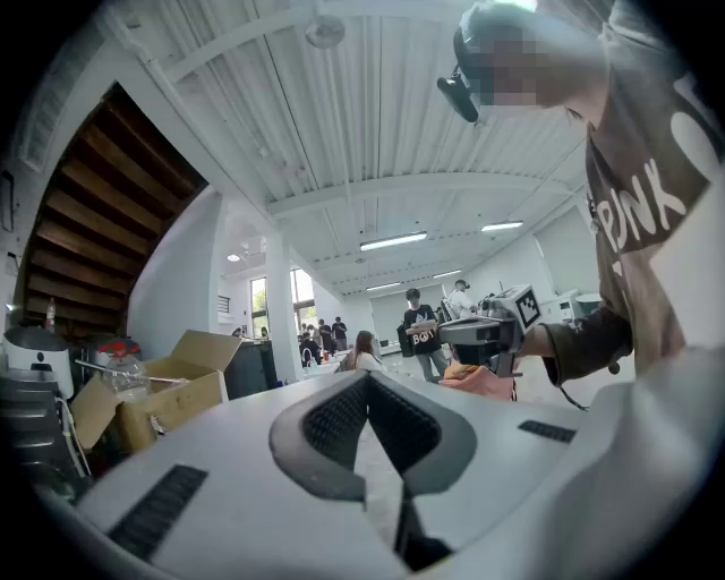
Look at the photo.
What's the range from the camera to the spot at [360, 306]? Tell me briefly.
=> Around 4.79 m.
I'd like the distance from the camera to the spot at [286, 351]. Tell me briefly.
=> About 1.74 m.
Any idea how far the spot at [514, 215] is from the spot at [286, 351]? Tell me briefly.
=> 5.08 m or so.
